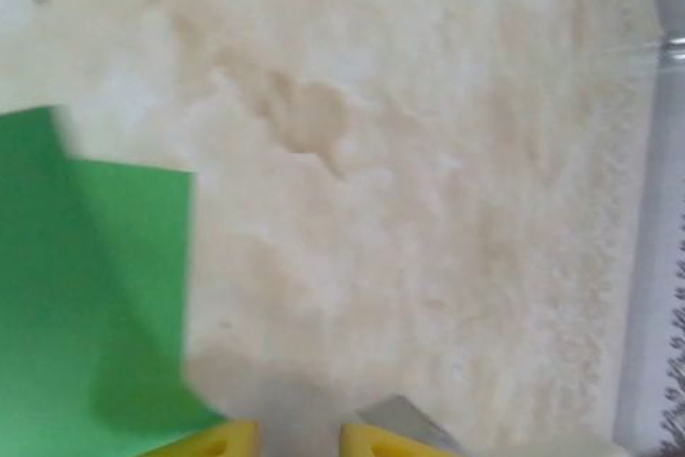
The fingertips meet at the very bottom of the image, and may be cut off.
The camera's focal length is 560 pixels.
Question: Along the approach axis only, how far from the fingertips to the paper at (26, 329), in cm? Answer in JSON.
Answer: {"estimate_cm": 2.2}

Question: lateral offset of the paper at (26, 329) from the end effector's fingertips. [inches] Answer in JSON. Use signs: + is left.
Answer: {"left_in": 2.2}

